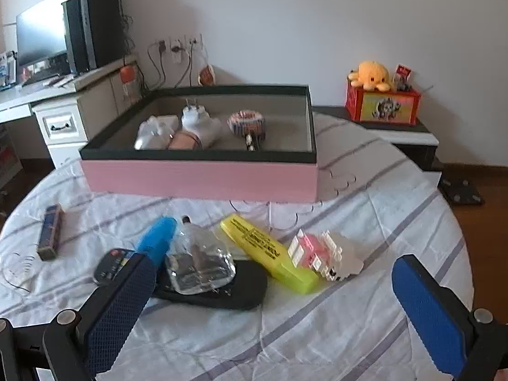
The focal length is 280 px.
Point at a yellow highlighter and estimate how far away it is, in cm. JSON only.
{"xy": [255, 242], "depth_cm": 23.0}
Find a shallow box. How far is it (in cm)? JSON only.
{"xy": [281, 171], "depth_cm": 27.3}
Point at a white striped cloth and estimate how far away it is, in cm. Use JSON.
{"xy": [329, 372], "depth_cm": 14.3}
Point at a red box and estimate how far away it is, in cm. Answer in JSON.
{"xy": [368, 107], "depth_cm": 119.1}
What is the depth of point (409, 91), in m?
1.200
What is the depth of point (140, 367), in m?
0.142
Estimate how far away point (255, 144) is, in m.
0.370
